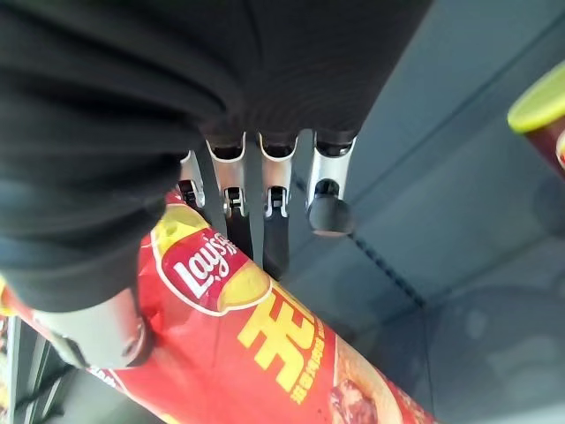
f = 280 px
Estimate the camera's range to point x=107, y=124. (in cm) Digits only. 4.9
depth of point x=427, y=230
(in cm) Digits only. 45.7
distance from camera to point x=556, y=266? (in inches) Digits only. 14.2
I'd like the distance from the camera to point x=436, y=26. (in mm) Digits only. 328
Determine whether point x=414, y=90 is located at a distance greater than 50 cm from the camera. no
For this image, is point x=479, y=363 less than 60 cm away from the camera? yes
